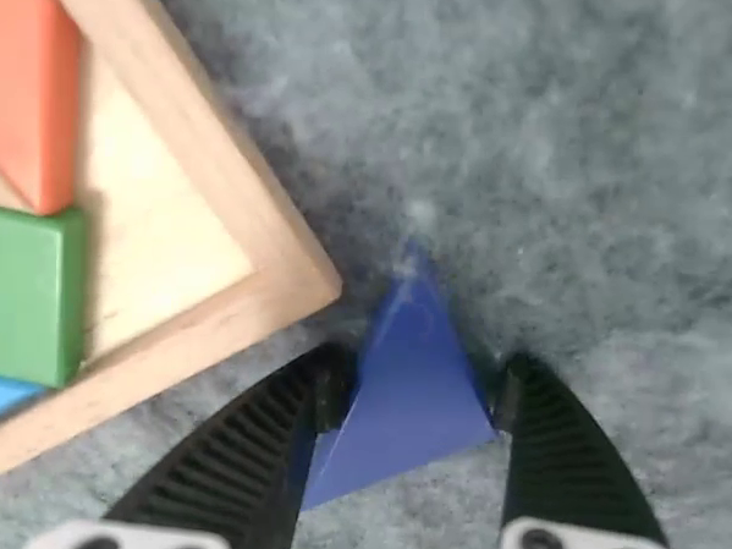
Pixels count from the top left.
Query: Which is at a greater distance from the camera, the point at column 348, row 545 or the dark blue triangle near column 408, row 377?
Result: The point at column 348, row 545 is deeper.
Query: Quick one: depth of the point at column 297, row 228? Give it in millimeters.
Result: 100 mm.
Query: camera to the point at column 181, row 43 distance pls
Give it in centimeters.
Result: Close to 9.2 cm.
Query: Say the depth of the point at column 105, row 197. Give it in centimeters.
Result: It's about 10.5 cm away.
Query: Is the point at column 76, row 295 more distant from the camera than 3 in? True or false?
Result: True.
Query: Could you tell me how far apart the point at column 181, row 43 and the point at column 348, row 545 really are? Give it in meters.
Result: About 0.123 m, straight-line.
